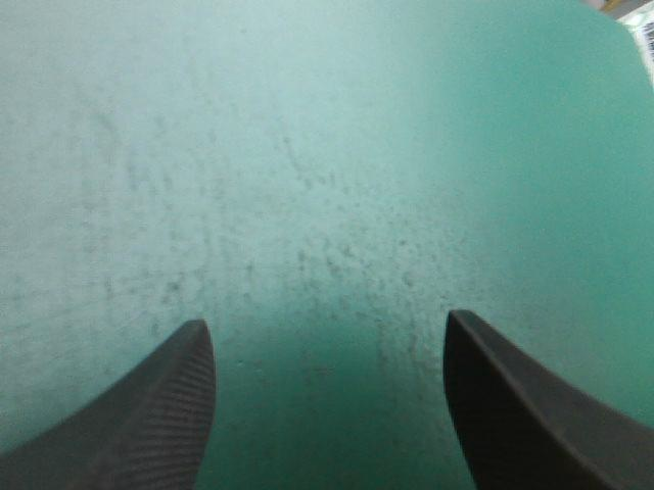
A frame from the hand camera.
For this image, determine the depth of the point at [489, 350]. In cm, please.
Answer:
Roughly 9 centimetres
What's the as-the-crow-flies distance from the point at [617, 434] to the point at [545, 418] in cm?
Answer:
Roughly 1 centimetre
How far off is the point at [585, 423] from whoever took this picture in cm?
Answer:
Roughly 7 centimetres
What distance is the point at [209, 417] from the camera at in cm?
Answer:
Roughly 11 centimetres
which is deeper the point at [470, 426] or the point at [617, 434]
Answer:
The point at [470, 426]
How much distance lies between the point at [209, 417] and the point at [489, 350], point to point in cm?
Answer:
Roughly 6 centimetres
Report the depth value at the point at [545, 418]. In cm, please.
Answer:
Roughly 7 centimetres
